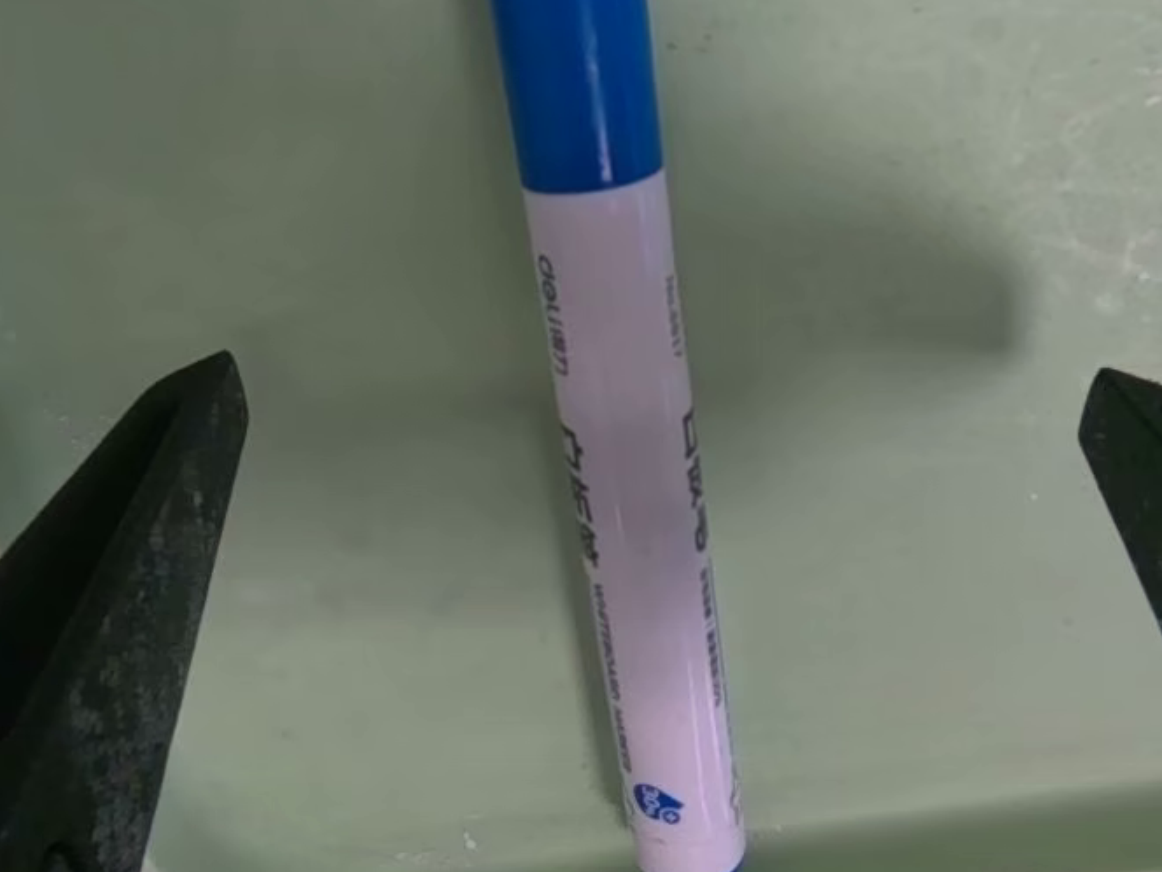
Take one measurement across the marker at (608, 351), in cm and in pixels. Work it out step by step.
Actual size ≈ 1.5 cm
Opposite edges: (549, 359), (684, 343)
Size in pixels = sqrt((684 - 549)^2 + (359 - 343)^2) = 136 px
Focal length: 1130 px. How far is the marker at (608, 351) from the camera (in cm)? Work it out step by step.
Depth = focal length * actual size / size in pixels = 1130 * 1.5 / 136 = 12.5 cm
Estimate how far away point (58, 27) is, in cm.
12.4
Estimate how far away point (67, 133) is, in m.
0.13
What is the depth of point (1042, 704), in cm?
16.5
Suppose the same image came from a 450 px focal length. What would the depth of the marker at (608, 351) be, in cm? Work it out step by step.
Depth = focal length * actual size / size in pixels = 450 * 1.5 / 136 = 5.0 cm
